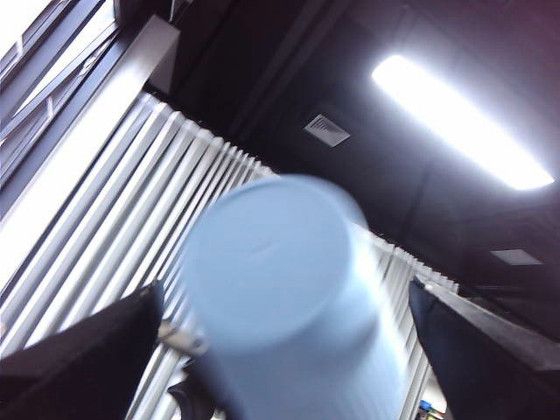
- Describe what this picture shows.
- A blurry, pale blue cylindrical object is close to the camera between dark gripper fingers, with light vertical blinds or curtains, a dark ceiling and a bright long light behind it.
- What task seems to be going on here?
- The gripper seems to be holding or grasping an object.
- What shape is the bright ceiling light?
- A long, narrow strip
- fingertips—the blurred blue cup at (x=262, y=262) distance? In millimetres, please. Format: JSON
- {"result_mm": 18}
